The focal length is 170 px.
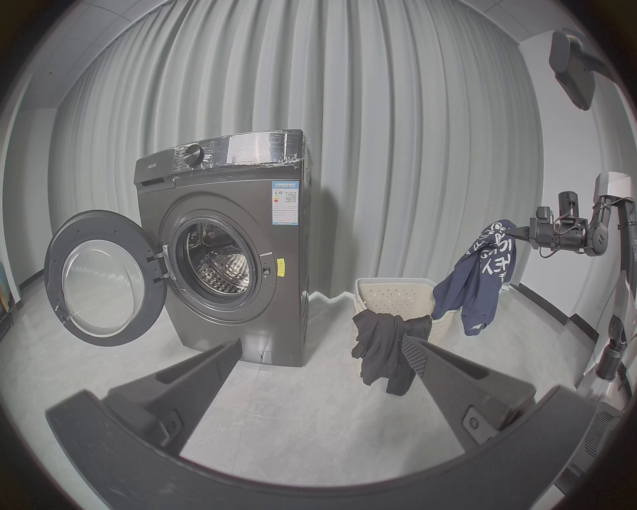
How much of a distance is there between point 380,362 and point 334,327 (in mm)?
469

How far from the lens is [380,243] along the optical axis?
102.9 cm

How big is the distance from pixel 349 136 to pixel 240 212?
0.74 metres

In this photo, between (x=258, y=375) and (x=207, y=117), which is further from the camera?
(x=207, y=117)

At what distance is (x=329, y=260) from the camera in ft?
3.46

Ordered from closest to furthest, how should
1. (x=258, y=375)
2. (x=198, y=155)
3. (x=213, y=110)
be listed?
(x=198, y=155) < (x=258, y=375) < (x=213, y=110)

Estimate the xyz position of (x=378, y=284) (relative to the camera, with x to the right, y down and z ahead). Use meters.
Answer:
(0.261, 0.128, 0.719)

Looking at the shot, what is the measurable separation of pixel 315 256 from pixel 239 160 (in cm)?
74.1

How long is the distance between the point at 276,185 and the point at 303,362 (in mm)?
668

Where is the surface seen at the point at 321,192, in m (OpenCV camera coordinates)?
(0.018, -0.362, 0.972)

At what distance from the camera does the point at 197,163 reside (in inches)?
14.46

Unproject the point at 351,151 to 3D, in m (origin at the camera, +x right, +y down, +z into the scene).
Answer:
(0.183, -0.569, 0.851)

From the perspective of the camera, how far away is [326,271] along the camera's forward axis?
42.89 inches

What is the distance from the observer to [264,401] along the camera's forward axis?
0.50 meters

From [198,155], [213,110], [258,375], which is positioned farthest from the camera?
[213,110]

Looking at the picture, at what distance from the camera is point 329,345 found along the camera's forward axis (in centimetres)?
78.9

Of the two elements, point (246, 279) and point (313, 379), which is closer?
point (313, 379)

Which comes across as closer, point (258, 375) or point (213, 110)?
point (258, 375)

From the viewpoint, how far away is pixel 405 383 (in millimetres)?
493

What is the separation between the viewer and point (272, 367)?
649 millimetres

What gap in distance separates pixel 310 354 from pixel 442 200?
1.19m

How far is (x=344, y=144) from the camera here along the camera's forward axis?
0.81m

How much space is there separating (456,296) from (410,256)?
2.246 ft
